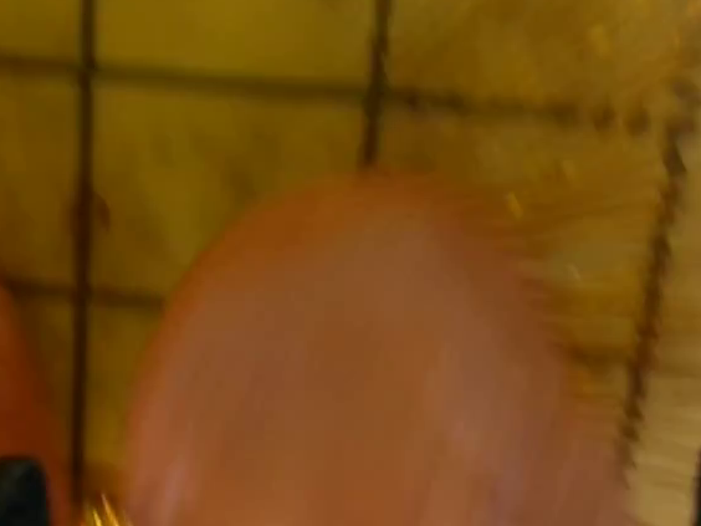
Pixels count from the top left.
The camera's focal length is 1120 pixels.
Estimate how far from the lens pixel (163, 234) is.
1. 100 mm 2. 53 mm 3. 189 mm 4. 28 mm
3
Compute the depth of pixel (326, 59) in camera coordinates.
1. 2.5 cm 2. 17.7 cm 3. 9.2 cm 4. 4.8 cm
2
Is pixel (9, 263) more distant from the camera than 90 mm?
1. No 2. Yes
2
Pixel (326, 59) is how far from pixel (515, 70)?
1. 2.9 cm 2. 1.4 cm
1
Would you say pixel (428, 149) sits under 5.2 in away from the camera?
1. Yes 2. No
2
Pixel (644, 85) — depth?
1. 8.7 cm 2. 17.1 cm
2
